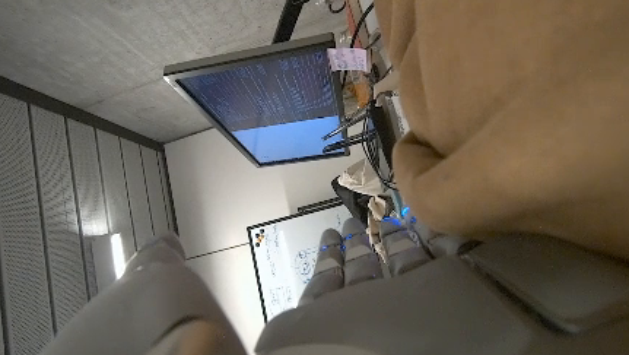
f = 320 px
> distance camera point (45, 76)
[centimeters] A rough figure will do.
Roughly 151 cm
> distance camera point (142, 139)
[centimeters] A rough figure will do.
Roughly 234 cm
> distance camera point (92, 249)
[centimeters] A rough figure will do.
Roughly 165 cm
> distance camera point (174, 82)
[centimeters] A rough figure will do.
Roughly 72 cm
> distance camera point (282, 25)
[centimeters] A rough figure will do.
Roughly 90 cm
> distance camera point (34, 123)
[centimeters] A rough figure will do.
Roughly 153 cm
